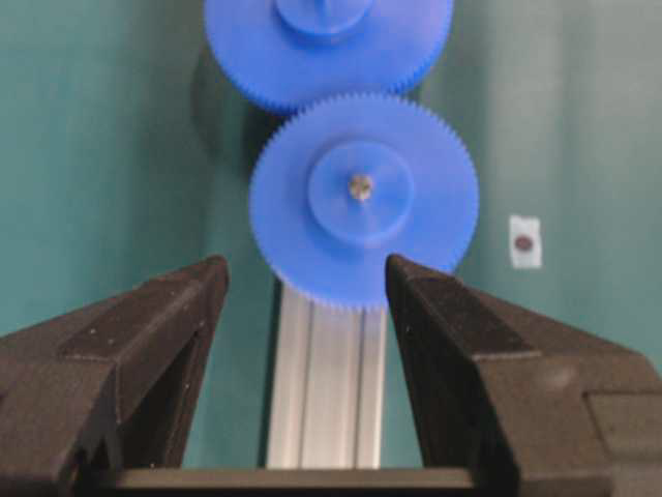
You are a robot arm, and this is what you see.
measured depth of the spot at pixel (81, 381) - 3.7 in
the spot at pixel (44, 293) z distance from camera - 16.2 in
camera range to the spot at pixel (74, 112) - 18.0 in
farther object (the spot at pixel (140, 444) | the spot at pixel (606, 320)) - The spot at pixel (606, 320)
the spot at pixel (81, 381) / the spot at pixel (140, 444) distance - 1.4 in
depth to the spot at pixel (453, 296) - 4.9 in
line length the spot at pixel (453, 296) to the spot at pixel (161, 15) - 16.5 in
